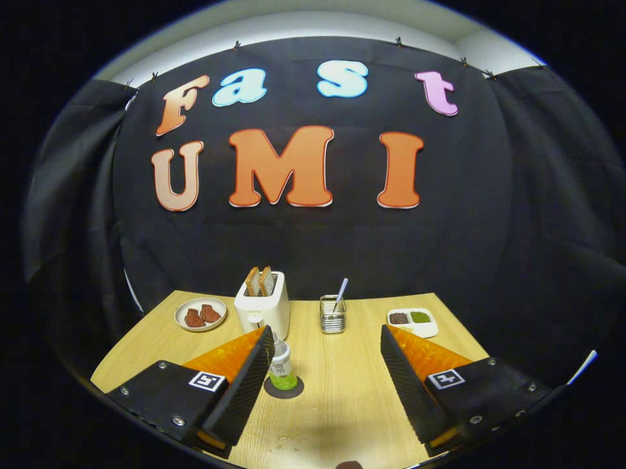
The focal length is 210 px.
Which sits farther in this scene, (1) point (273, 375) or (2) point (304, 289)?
(2) point (304, 289)

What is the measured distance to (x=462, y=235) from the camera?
2.168ft

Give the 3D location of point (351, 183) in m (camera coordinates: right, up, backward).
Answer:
(0.123, 0.190, -0.662)

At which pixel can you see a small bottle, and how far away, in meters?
(282, 371), 0.316 meters

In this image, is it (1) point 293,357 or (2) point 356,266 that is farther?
(2) point 356,266

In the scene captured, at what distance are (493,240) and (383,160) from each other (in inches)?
23.17

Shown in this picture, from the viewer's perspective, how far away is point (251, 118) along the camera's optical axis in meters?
0.64

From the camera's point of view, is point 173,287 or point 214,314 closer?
point 214,314

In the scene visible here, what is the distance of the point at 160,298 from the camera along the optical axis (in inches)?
35.67

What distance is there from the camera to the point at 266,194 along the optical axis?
0.70 meters

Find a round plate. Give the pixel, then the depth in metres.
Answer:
(200,315), 0.612 metres

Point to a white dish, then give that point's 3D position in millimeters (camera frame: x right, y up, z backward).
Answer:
(413, 322), at (300, -303, -544)

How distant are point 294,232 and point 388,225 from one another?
32.2cm

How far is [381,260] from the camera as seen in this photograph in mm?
725

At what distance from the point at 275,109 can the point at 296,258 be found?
0.63 metres

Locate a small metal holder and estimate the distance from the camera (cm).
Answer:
(334,315), 57.3 cm

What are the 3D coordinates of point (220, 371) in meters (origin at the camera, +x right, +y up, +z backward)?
(-0.049, -0.078, -0.079)

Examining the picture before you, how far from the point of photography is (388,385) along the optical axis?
1.136ft

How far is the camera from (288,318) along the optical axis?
611 mm

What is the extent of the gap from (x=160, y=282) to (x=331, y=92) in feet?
4.07

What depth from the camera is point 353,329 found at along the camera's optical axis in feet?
1.89

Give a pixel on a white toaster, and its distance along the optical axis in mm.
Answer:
(262, 311), 475 mm

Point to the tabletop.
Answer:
[349,398]
